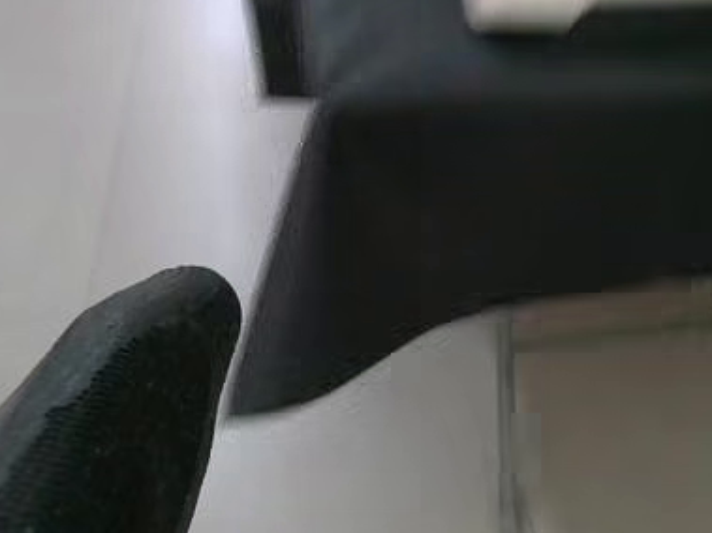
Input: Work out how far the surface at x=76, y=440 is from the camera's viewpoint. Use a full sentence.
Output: Looking through the camera, the surface at x=76, y=440 is about 6.9 cm away.
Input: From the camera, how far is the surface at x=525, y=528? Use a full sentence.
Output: From the lens, the surface at x=525, y=528 is about 92.7 cm away.
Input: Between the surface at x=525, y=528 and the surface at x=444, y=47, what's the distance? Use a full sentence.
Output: Going straight from the surface at x=525, y=528 to the surface at x=444, y=47 covers 75.8 cm.
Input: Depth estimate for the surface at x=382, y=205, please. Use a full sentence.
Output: The distance from the camera to the surface at x=382, y=205 is 31.9 cm.
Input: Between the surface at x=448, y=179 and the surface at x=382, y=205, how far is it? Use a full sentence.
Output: The surface at x=382, y=205 and the surface at x=448, y=179 sit about 3.0 cm from each other.
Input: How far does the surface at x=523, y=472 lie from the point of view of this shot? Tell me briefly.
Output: The scene depth at the surface at x=523, y=472 is 97.4 cm.
